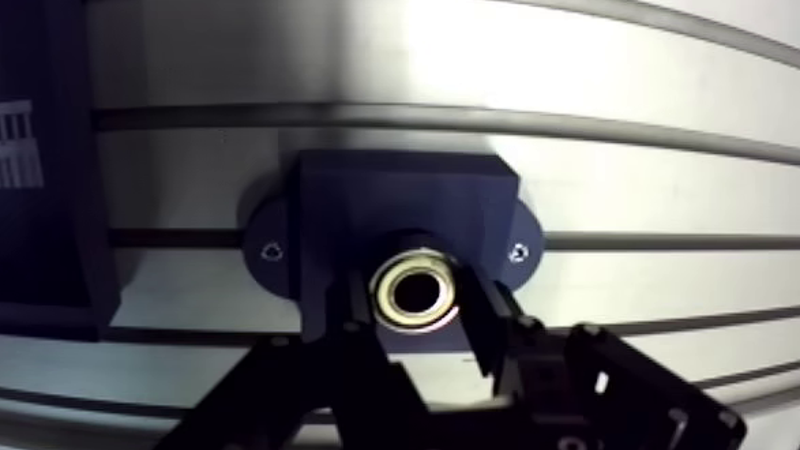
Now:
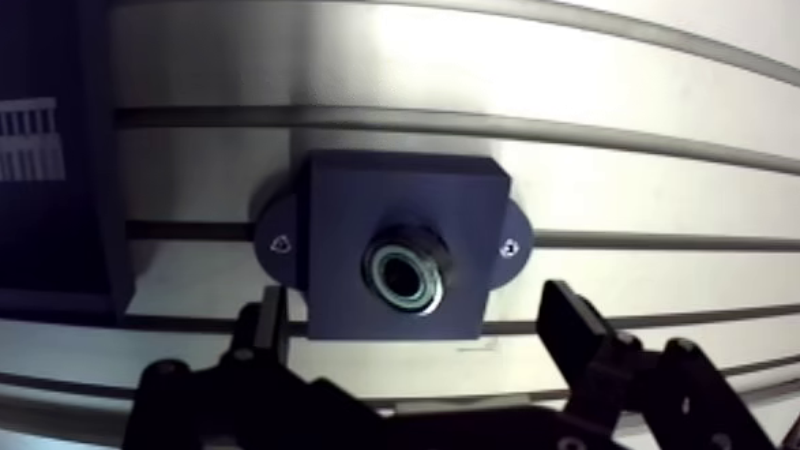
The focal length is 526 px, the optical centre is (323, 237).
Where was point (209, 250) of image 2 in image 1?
[196, 259]
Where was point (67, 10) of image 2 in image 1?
[40, 8]
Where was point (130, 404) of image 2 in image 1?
[118, 416]
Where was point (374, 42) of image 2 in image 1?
[366, 33]
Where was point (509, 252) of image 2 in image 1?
[517, 258]
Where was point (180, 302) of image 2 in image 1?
[169, 313]
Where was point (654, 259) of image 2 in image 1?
[671, 261]
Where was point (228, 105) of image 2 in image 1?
[212, 104]
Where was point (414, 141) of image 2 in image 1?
[413, 138]
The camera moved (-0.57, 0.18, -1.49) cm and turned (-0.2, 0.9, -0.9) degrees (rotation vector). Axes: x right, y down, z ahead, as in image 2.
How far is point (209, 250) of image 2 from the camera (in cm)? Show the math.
In image 1: (196, 259)
Lens distortion: small
Corrected for the turn = (196, 259) rotated by (0.2, -0.9, 0.9) degrees = (187, 255)
Parallax in x = 187 - 209 = -22 px
Pixels from centre = 187 - 323 = -136 px
Depth = (focal length × move right - pixels from centre × move ahead) / parallax = (526 × (-0.57) - (-136) × (-1.49)) / (-22) = (-299.82 - 202.64) / (-22) = -502.46 / (-22) = 22.8 cm
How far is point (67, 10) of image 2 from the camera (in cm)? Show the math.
In image 1: (40, 8)
Lens distortion: too large to triangulate
Depth by eye ≈ 16.8 cm
